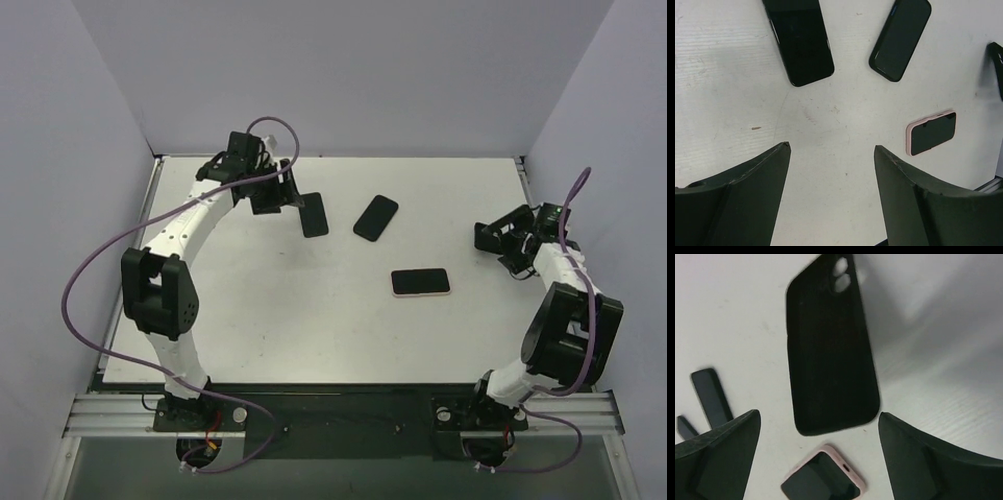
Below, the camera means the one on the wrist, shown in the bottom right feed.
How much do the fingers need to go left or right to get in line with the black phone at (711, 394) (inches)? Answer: left: 7.5
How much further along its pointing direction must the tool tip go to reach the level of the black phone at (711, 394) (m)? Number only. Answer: 0.153
